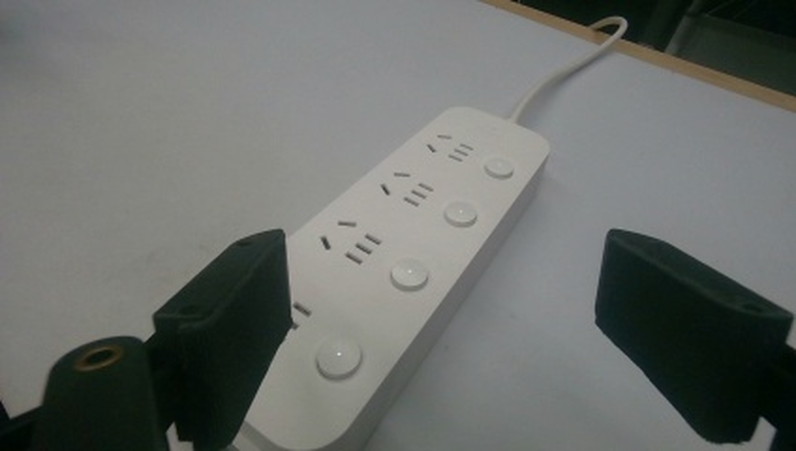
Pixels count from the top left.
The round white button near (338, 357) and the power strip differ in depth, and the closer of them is the round white button.
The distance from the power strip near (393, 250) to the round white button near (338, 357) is 0.05 metres.
